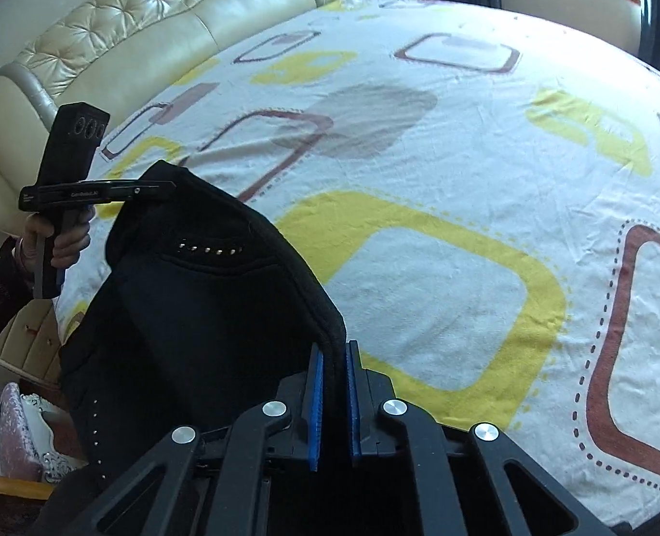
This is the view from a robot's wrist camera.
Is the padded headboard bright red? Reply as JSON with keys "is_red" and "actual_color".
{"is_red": false, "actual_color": "cream"}
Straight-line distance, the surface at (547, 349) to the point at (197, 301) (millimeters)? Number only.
265
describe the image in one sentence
Two grippers, one of them hand-held at the left, are at a black studded garment over a bed with a white sheet patterned in yellow, maroon and grey rounded shapes.
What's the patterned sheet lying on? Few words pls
a bed
